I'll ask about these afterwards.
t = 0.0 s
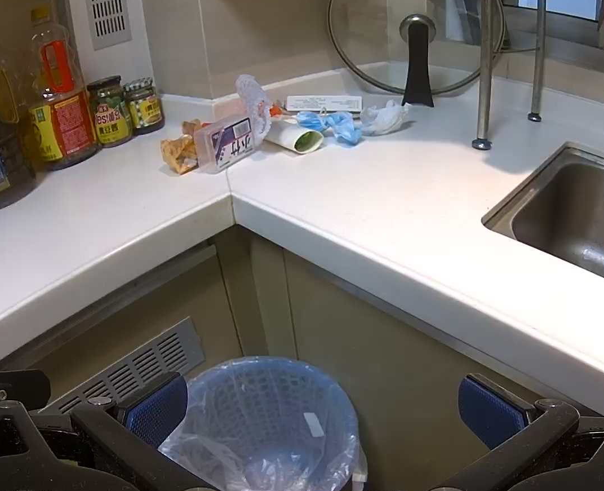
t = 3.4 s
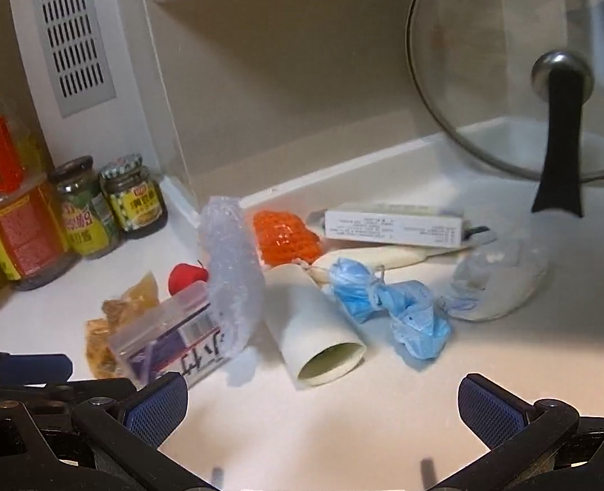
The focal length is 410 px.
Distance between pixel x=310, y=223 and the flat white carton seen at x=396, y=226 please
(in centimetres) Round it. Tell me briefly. Estimated: 8 cm.
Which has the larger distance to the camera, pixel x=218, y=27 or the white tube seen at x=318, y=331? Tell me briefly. Farther: pixel x=218, y=27
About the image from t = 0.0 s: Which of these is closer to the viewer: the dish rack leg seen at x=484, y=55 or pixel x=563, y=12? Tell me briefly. The dish rack leg seen at x=484, y=55.
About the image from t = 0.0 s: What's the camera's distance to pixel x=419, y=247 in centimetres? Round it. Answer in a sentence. It's 35 cm away.
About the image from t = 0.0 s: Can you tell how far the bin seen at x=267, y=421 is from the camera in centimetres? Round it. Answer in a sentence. It's 59 cm away.
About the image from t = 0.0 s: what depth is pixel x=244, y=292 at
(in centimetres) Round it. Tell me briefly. Roughly 56 cm.
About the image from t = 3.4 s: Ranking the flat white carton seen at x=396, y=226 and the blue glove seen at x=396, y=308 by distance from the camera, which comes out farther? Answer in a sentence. The flat white carton is the more distant one.
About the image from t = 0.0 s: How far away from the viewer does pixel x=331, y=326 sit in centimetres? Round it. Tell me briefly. About 47 cm.
